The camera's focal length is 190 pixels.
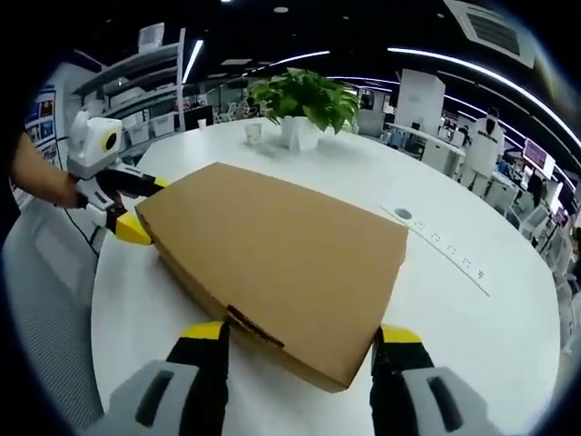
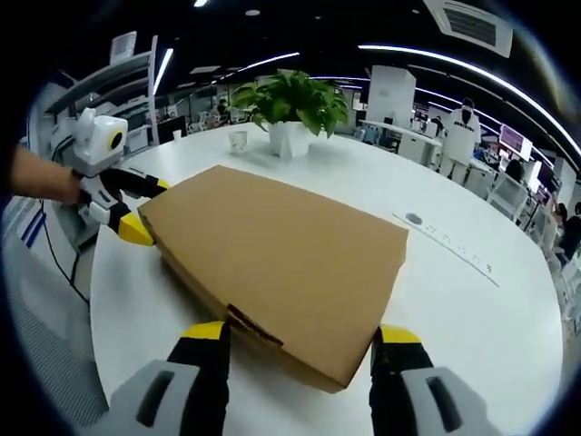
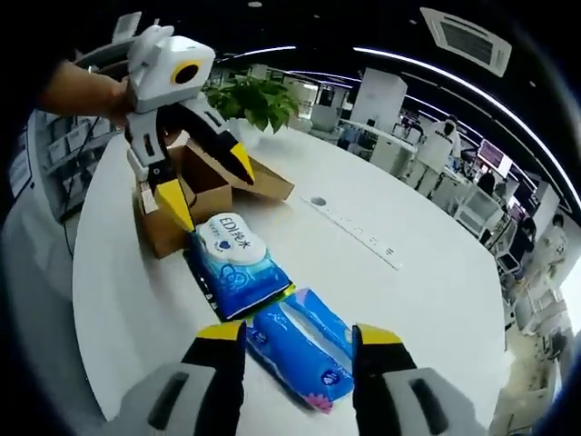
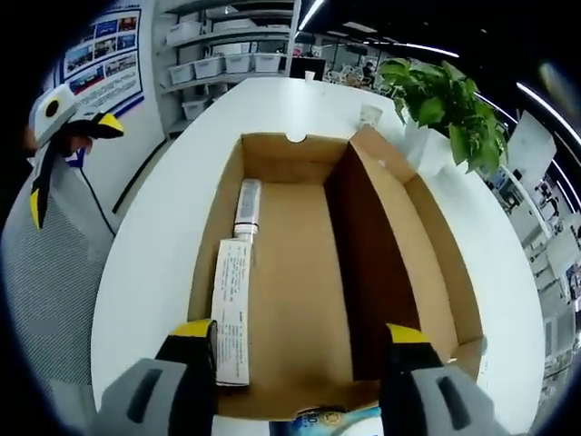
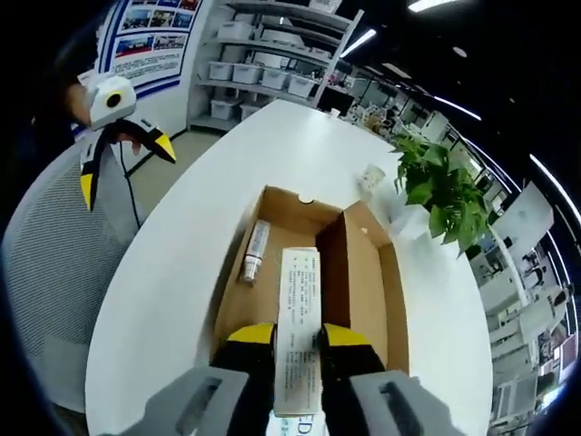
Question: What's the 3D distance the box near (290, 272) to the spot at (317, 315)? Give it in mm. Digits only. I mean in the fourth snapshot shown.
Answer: 56

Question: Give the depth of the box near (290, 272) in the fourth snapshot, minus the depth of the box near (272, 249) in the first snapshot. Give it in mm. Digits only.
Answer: 81

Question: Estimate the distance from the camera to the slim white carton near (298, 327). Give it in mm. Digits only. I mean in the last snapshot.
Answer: 104

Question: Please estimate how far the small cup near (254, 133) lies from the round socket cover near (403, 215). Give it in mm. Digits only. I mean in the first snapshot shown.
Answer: 617

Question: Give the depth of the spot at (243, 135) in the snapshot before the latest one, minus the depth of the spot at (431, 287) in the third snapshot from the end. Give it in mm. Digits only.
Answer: -110

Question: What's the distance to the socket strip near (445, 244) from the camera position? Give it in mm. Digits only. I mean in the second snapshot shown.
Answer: 298

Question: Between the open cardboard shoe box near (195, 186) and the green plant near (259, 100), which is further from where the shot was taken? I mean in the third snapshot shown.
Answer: green plant

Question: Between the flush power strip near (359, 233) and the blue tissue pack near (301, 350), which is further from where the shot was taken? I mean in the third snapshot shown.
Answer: flush power strip

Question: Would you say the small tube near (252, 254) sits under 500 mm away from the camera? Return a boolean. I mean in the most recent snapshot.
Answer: True

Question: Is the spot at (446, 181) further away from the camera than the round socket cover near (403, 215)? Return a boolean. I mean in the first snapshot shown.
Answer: True

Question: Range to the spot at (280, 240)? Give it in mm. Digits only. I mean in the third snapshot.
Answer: 351

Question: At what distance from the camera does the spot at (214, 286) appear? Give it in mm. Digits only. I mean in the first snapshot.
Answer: 108

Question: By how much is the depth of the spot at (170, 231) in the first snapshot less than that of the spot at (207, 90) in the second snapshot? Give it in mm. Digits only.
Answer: 4511

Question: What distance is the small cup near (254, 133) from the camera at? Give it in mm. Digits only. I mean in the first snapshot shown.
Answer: 665

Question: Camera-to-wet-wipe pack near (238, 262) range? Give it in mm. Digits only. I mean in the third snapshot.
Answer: 214

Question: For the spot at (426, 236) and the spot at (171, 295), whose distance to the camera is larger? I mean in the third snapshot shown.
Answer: spot at (426, 236)

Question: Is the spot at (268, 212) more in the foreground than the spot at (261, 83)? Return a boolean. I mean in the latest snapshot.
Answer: True

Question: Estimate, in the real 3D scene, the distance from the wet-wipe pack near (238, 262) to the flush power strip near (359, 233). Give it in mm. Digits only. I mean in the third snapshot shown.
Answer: 294

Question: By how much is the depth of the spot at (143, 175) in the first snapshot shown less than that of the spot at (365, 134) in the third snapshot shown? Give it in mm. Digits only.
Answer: 3610

